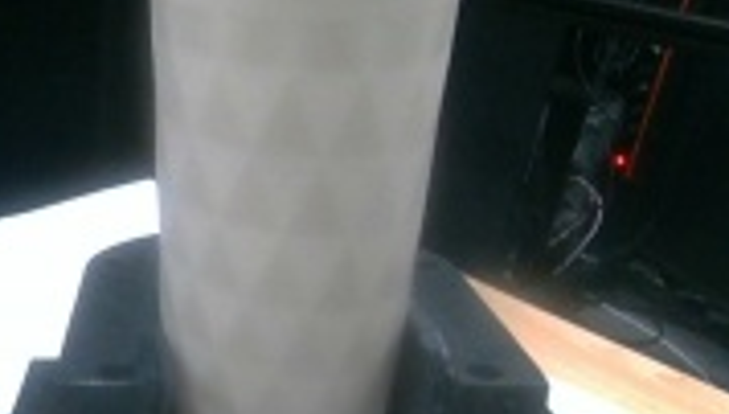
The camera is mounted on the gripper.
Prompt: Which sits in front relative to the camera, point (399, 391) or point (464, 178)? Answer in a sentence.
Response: That would be point (399, 391).

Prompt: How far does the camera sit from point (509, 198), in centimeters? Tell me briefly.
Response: 159 centimeters from the camera.

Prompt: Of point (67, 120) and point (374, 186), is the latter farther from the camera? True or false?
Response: false

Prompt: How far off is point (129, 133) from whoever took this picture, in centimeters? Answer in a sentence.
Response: It's roughly 146 centimeters from the lens.

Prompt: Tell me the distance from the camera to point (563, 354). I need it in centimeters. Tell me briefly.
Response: Somewhere near 51 centimeters.

